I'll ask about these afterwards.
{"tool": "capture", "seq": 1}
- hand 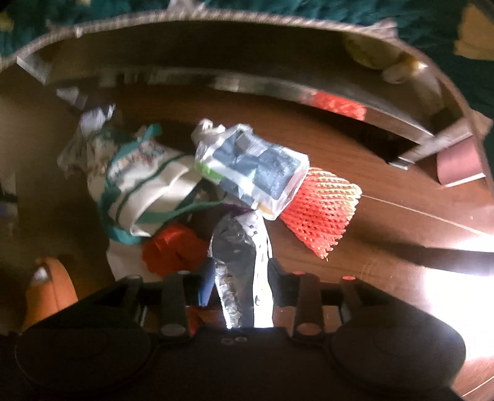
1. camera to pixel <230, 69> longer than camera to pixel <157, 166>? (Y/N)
N
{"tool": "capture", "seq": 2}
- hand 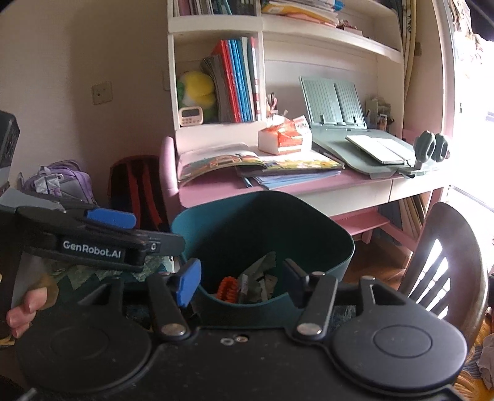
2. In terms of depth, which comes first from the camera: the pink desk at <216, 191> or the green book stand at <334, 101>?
The pink desk, by the look of it.
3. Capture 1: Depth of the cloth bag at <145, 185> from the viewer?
8.3 inches from the camera.
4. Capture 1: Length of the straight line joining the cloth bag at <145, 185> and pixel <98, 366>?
That's roughly 7.7 inches.
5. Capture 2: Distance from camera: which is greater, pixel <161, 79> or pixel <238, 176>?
Pixel <161, 79>, I'd say.
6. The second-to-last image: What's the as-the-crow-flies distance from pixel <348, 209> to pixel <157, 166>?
That's roughly 9.1 inches.
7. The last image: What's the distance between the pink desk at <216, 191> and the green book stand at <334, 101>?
Roughly 28.4 inches.
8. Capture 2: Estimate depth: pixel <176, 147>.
Close to 27.5 inches.
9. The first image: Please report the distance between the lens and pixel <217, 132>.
Maybe 10.1 inches.
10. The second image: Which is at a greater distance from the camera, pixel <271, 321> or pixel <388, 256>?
The more distant is pixel <388, 256>.
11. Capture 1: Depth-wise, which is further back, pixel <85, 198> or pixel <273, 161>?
I think pixel <85, 198>.
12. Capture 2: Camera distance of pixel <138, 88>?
The depth is 29.3 inches.
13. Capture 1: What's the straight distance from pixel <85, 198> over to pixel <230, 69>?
Around 11.4 inches.
